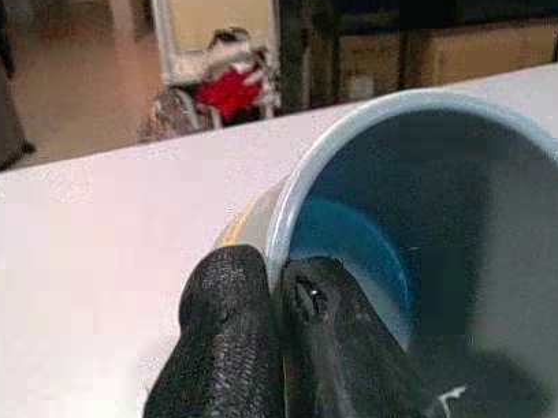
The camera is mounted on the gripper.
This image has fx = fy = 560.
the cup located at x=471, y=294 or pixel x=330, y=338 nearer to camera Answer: pixel x=330, y=338
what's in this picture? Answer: A close-up of two black gripper fingers on either side of a cup's rim, with a white tabletop around it and a blurry room with a red item in the background.
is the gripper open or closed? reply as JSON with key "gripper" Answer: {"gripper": "closed"}
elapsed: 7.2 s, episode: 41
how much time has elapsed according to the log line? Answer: 7.2 s have elapsed.
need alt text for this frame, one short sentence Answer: Black gripper fingers pinching the rim of a cup on a white table.
